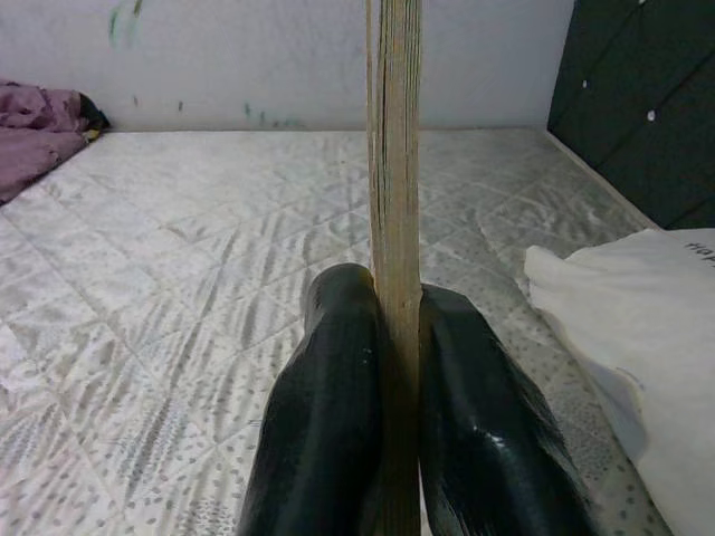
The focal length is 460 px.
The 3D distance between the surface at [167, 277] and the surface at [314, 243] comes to 24 cm.
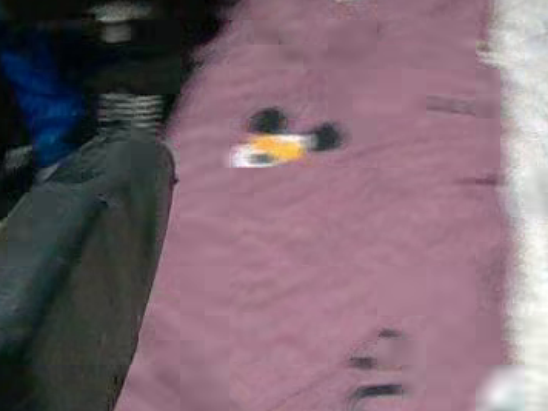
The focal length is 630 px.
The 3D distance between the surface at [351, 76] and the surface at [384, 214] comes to 28 cm.
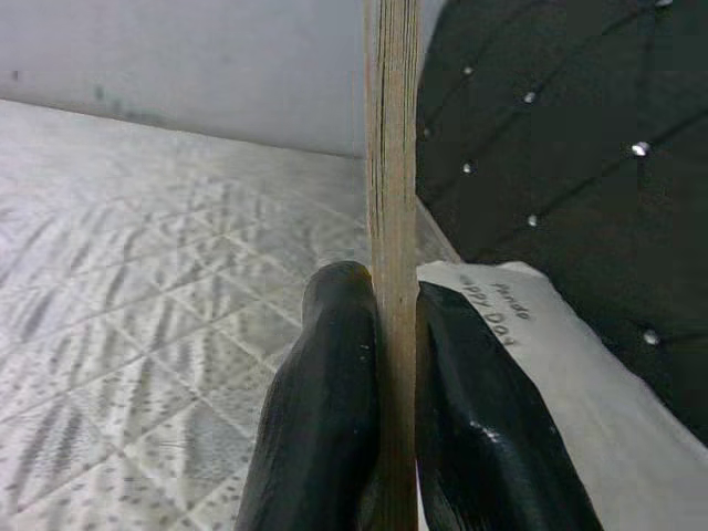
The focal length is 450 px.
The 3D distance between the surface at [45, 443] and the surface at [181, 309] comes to 24 cm.
